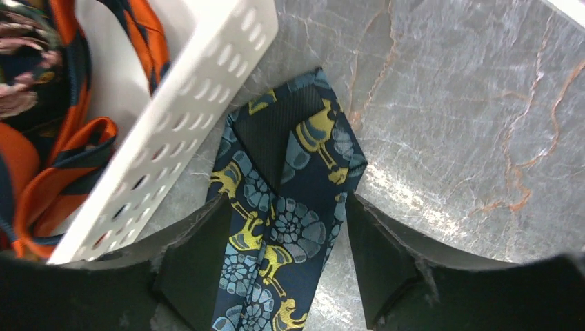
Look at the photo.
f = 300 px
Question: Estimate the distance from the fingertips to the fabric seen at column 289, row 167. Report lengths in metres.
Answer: 0.018 meters.

